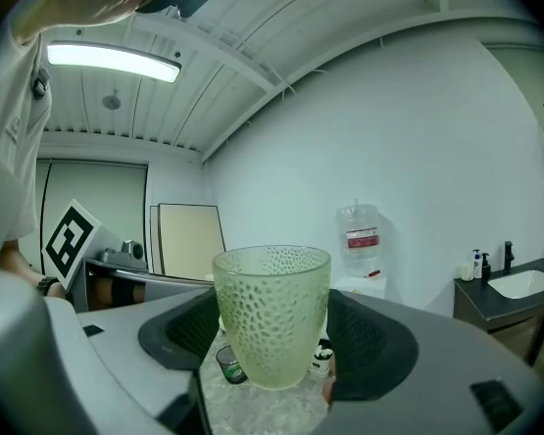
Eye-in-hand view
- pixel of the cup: (270, 301)
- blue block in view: N
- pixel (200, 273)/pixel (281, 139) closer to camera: pixel (281, 139)
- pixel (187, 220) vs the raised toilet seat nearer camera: no raised toilet seat in view
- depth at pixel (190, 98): 1.37 m
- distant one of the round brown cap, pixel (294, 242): not found
